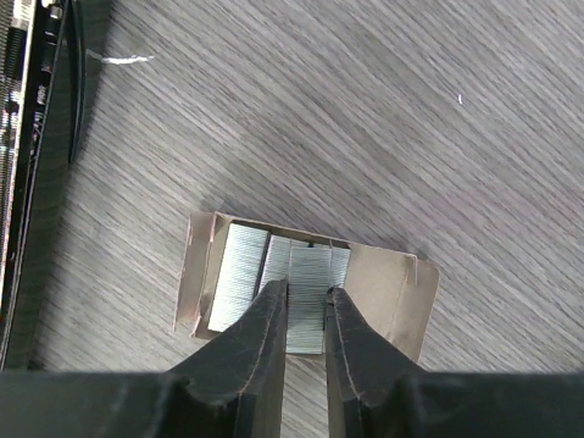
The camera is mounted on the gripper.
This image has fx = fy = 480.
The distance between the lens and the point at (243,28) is 15.2 cm.
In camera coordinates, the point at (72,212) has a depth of 15.8 cm.
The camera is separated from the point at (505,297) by 16.4 cm.
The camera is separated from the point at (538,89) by 15.6 cm.
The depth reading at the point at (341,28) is 15.3 cm.
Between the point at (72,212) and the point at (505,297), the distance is 15.0 cm.
